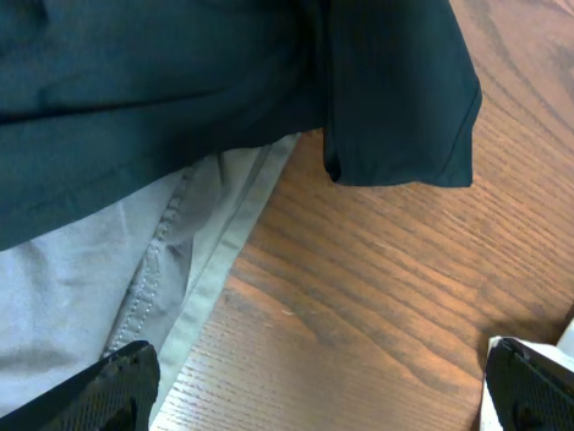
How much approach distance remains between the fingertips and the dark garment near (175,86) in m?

0.109 metres

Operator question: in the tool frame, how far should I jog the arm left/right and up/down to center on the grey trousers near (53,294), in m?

0.120 metres left and 0.034 metres down

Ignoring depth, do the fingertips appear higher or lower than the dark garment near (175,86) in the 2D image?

Lower

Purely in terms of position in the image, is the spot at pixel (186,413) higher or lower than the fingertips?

Lower

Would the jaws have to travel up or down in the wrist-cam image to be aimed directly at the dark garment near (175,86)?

Up

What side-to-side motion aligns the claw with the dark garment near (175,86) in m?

0.064 metres left

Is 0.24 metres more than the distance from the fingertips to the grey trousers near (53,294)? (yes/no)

Yes

